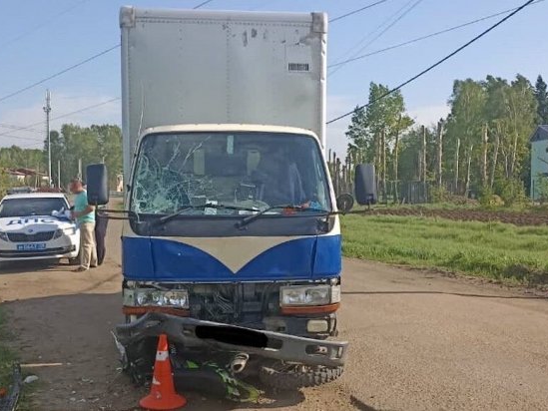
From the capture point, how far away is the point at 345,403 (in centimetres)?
572

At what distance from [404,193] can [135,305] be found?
1966 inches

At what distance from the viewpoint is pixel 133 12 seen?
22.0 ft

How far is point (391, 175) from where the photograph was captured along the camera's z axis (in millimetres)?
64479

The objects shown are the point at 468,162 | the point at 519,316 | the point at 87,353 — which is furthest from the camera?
the point at 468,162

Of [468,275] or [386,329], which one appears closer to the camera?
[386,329]

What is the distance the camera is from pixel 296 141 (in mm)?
6223

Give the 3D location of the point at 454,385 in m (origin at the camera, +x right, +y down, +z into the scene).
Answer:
(1.62, 1.62, 6.13)

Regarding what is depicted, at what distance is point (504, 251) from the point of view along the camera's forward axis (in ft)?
52.5

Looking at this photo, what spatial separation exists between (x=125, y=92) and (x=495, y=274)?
9322 millimetres

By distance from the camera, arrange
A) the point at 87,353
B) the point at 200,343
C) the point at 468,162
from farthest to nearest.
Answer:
the point at 468,162
the point at 87,353
the point at 200,343

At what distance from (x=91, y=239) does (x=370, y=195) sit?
8770 mm

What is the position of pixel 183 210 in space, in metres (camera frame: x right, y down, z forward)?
(-0.75, 0.05, 5.65)

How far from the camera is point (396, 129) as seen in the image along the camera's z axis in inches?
2174

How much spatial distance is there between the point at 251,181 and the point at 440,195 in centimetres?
4340

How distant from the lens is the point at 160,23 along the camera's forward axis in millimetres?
6797

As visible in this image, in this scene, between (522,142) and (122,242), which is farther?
(522,142)

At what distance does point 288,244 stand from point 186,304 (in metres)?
0.94

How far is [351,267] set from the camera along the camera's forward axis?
1523 centimetres

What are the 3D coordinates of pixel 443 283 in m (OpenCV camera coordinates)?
(3.20, 1.48, 12.86)

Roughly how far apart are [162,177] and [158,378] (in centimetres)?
173

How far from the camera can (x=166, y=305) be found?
538 cm

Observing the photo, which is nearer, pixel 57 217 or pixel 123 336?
pixel 123 336
